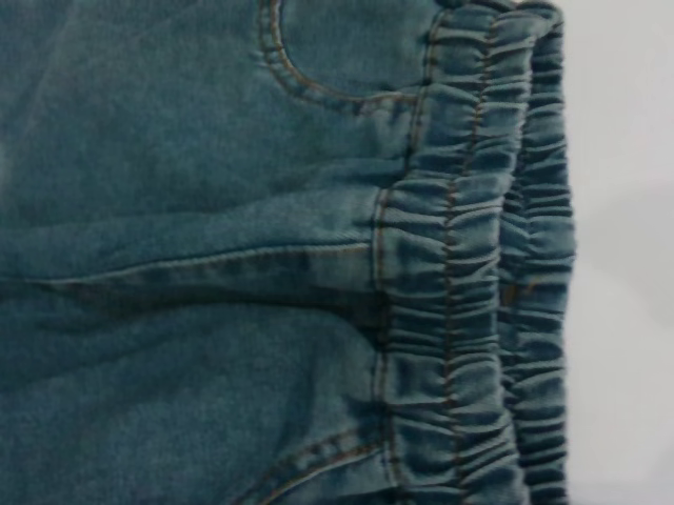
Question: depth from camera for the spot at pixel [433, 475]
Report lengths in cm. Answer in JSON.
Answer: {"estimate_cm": 21.9}

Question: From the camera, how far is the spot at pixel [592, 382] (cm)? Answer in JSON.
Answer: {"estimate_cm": 22.8}

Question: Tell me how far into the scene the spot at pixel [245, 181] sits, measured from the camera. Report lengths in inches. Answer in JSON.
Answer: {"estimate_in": 11.0}

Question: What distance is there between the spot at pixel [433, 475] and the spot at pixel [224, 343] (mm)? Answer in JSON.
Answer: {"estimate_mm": 92}

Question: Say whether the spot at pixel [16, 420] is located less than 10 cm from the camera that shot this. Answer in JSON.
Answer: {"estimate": false}

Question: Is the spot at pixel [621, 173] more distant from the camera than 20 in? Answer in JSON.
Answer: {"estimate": false}

